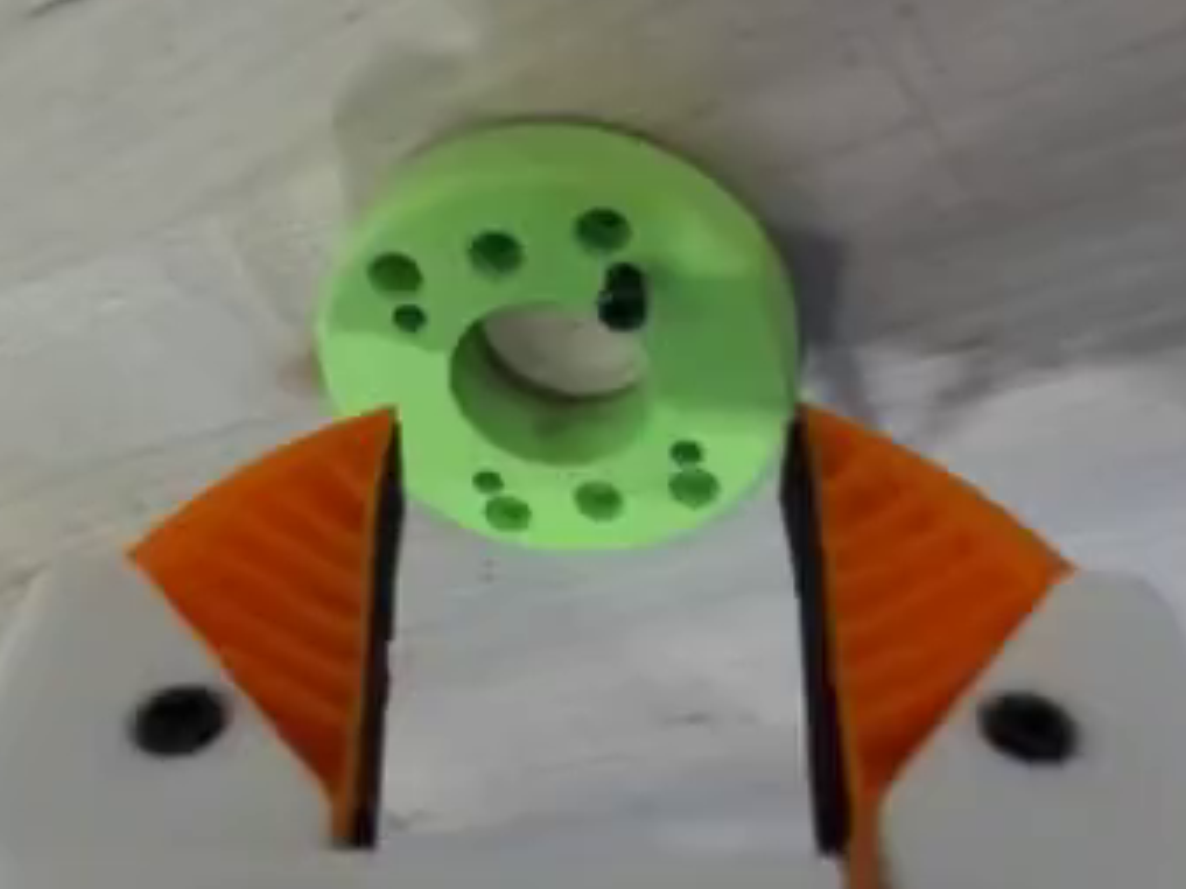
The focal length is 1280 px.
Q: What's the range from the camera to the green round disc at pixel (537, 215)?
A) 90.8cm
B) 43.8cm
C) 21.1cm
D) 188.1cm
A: C
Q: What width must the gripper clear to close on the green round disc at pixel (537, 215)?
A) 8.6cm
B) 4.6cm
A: A
